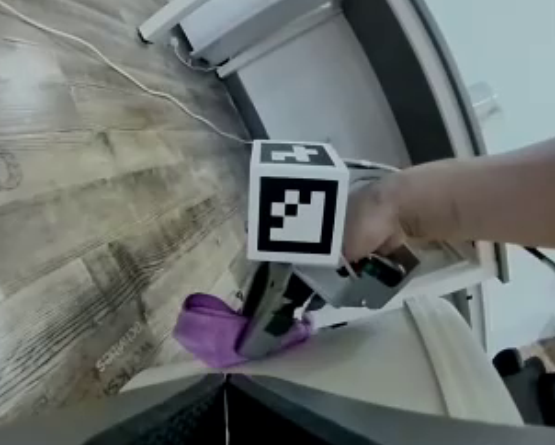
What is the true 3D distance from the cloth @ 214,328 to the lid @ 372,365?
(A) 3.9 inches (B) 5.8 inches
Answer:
B
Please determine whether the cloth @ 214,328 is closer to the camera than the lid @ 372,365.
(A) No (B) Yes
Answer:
A
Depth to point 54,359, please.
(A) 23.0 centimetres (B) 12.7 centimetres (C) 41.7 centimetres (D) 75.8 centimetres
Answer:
A
